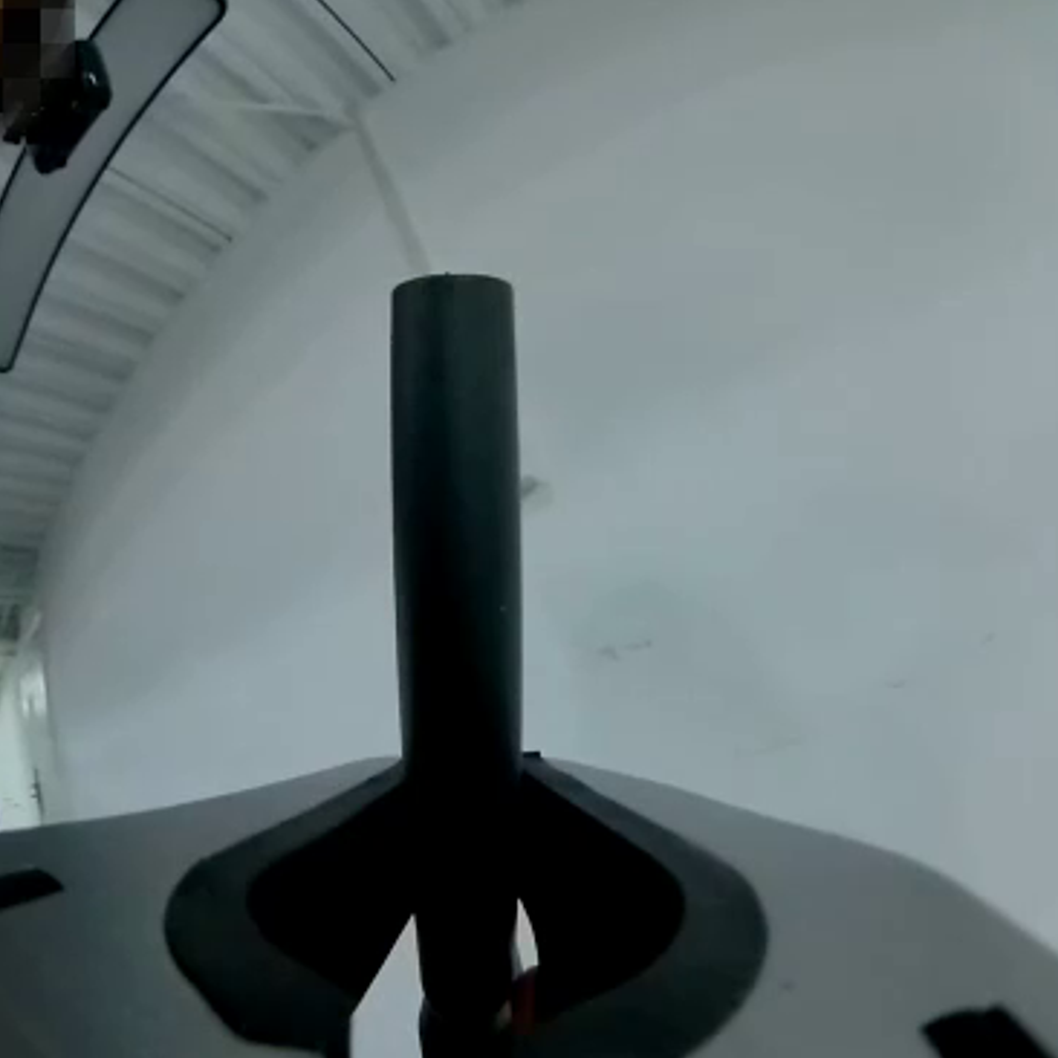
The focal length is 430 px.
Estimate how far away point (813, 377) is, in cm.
40.3
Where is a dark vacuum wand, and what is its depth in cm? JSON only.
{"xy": [455, 322], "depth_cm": 8.5}
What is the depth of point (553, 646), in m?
0.509
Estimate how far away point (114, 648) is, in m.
1.198
